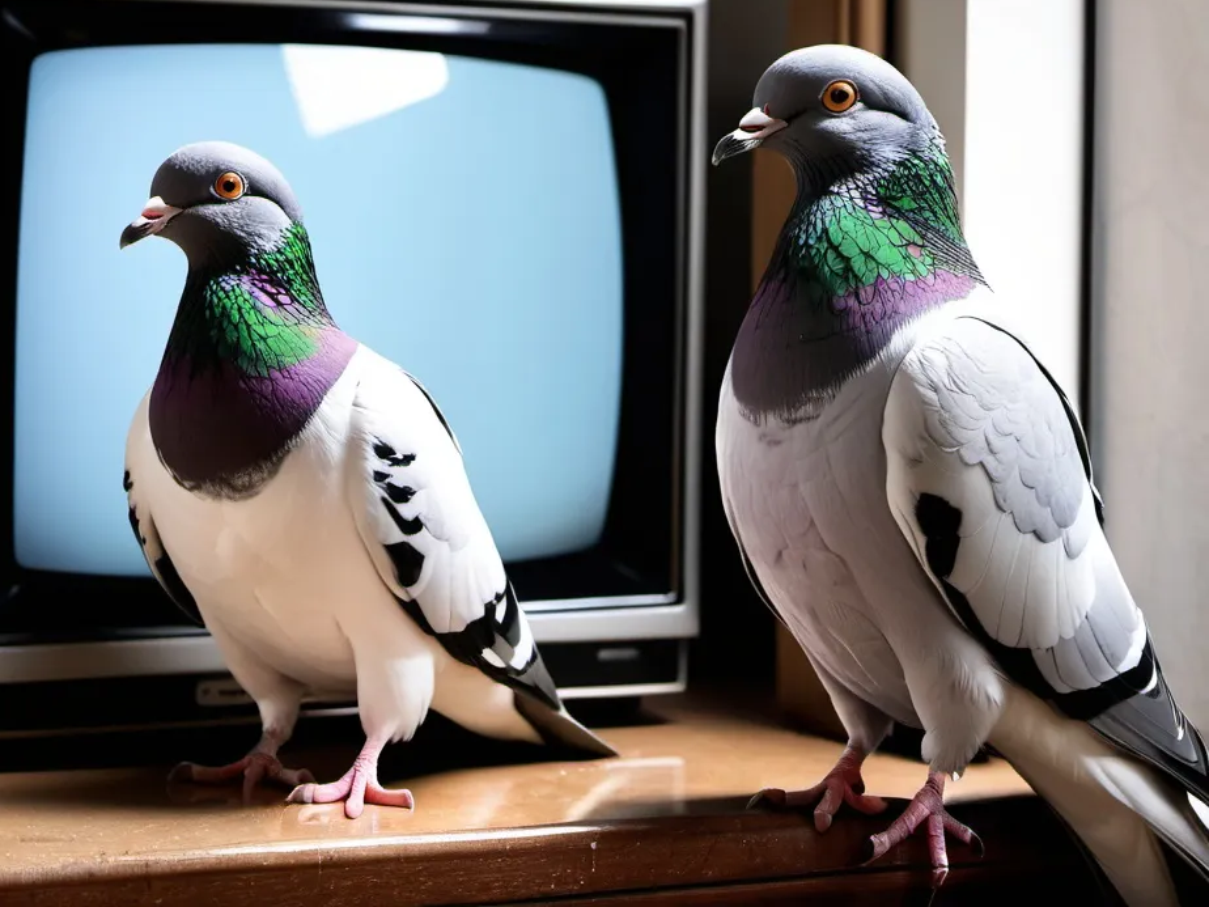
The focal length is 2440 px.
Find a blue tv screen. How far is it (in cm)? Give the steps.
Position in the image: (393, 258)
Opposite edges: (18, 263), (618, 270)
Span in pixels = sqrt((618 - 18)**2 + (270 - 263)**2) = 600 px
Real span ~ 28.7 cm
Depth = focal length * real span / span in pixels = 2440 * 28.7 / 600 = 116.7 cm
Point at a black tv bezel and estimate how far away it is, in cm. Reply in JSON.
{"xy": [455, 29], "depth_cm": 117.2}
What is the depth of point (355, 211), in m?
1.164
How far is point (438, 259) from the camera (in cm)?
118.0
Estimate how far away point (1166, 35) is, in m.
1.189
